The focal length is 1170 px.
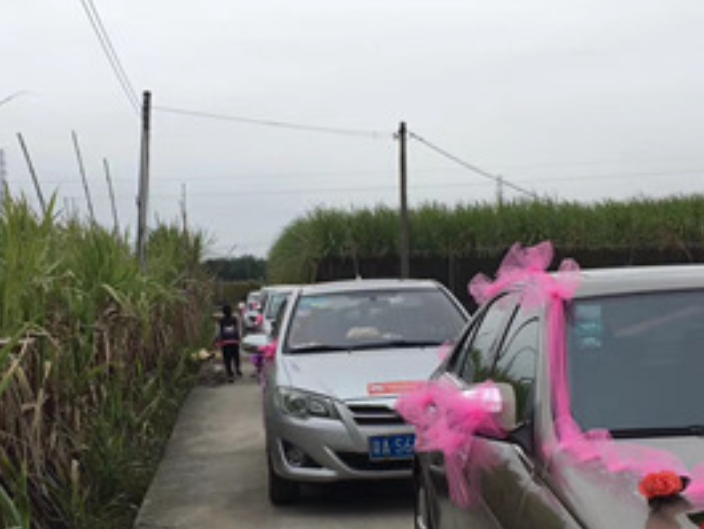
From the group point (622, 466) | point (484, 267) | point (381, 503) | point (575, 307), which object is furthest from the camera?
point (484, 267)

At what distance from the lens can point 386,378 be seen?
725cm

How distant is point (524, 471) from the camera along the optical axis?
3274mm

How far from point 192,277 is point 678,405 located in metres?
17.4

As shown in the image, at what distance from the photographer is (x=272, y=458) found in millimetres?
7433

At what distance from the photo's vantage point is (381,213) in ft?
97.3

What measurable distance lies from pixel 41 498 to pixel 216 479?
2.75 meters

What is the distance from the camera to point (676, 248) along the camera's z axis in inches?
1111

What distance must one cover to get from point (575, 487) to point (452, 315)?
18.6 ft

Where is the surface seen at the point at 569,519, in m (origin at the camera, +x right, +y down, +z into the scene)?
(0.53, 0.62, 2.79)

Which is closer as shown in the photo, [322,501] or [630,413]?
[630,413]

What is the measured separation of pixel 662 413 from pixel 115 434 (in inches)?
227

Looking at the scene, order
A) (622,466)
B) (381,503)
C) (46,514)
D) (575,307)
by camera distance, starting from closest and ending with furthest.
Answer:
(622,466)
(575,307)
(46,514)
(381,503)

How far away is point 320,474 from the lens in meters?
7.03

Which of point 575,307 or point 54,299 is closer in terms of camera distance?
point 575,307

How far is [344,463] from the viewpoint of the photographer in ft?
22.9

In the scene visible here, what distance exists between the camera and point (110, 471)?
7.73 m

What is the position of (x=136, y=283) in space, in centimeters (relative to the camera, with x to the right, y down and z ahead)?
(-194, 17, 1058)

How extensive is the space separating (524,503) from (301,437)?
13.2 ft

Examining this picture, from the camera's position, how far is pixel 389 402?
697 cm

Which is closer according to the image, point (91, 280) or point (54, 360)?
point (54, 360)

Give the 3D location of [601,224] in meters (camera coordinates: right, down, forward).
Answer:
(6.22, -0.97, 29.28)

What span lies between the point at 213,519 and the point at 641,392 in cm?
439
